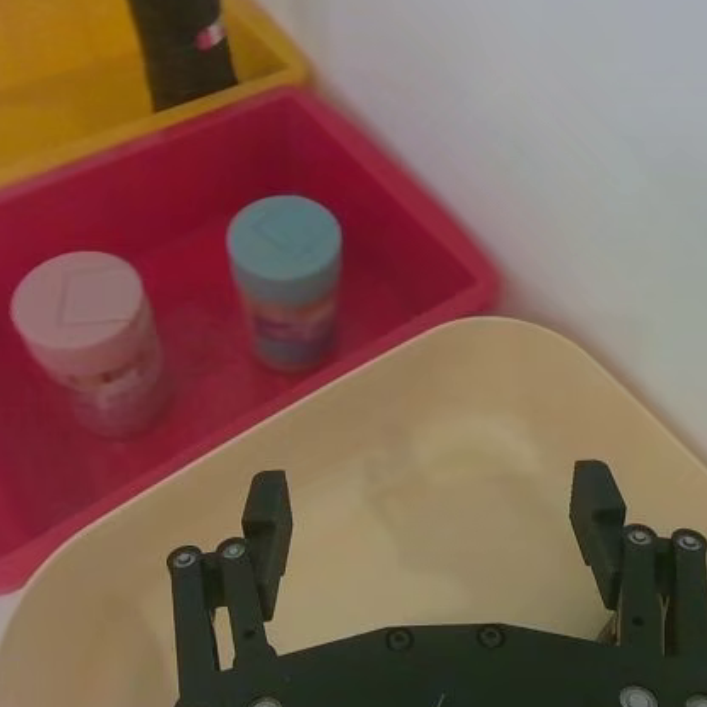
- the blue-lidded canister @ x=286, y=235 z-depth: 28.9 cm
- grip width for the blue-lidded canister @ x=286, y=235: 4.3 cm
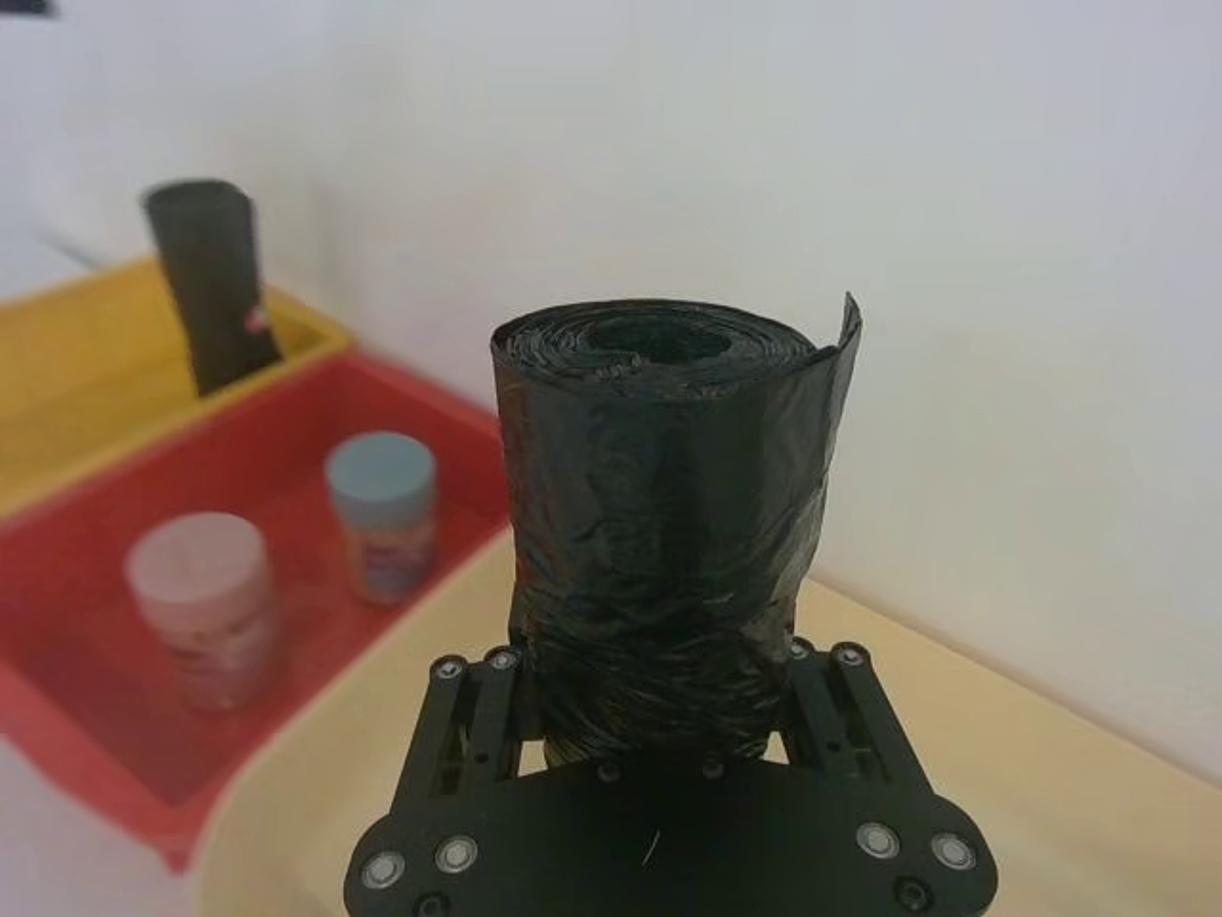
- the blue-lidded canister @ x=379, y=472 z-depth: 35.2 cm
